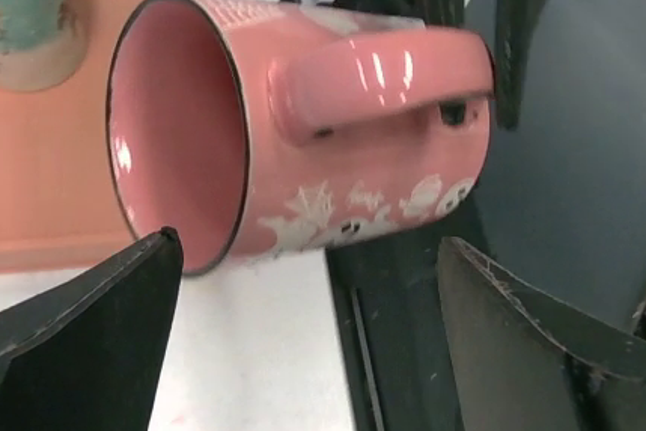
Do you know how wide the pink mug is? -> Roughly 6.9cm
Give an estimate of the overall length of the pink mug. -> Roughly 13.3cm
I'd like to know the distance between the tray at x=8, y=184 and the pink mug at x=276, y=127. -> Roughly 36.3cm
